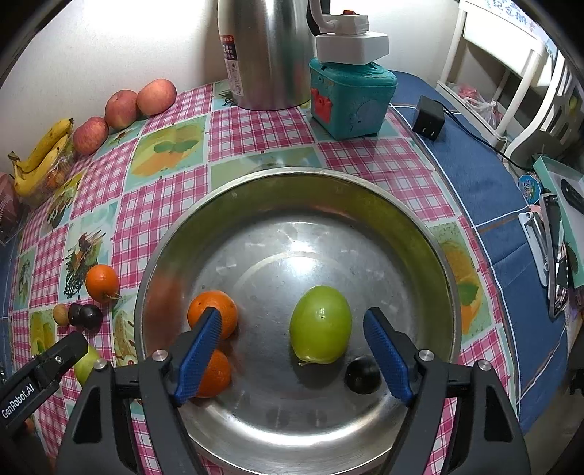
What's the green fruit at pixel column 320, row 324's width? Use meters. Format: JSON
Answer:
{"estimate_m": 0.039}
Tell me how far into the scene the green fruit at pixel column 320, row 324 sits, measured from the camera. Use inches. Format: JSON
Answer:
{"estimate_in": 4.9}
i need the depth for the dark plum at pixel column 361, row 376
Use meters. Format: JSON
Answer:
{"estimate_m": 0.123}
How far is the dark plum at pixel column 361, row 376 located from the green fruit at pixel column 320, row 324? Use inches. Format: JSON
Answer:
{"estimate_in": 1.9}
